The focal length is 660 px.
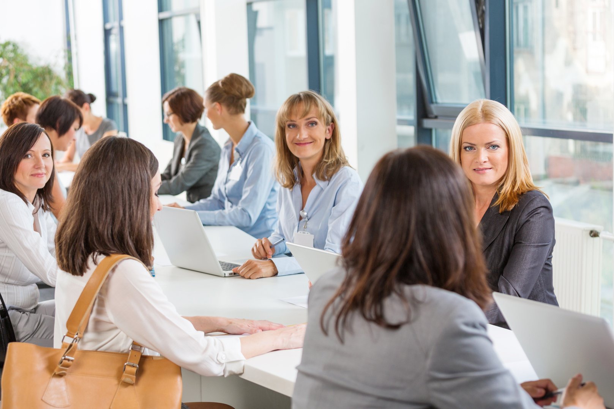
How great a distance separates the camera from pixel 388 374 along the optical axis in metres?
0.99

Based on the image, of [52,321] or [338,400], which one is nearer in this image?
[338,400]

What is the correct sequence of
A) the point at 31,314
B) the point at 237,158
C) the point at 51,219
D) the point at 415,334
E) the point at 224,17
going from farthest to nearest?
the point at 224,17 → the point at 237,158 → the point at 51,219 → the point at 31,314 → the point at 415,334

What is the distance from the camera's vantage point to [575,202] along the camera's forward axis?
3.62 m

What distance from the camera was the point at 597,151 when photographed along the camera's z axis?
10.9 feet

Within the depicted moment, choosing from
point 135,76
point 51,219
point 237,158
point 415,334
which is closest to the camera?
point 415,334

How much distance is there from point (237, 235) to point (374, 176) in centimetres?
224

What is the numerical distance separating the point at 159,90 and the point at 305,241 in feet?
19.9

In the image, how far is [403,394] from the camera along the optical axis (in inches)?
38.8

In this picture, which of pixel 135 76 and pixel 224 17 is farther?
pixel 135 76

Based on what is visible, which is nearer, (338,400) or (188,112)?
(338,400)

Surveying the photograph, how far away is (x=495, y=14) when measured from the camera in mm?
3508

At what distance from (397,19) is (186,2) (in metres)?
3.80

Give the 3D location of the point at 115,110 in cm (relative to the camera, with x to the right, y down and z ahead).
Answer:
(-288, -142, 996)

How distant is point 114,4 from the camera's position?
934 cm

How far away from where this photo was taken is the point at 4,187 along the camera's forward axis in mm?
2422

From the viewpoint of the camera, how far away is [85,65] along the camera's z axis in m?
9.88

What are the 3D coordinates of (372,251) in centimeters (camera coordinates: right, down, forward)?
(10, 7, 102)

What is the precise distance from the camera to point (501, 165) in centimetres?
202

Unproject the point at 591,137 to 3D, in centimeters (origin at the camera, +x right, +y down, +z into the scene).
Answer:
(136, -32, 317)

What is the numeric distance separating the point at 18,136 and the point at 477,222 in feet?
5.62

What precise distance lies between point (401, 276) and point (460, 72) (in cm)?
335

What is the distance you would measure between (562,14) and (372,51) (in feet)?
4.10
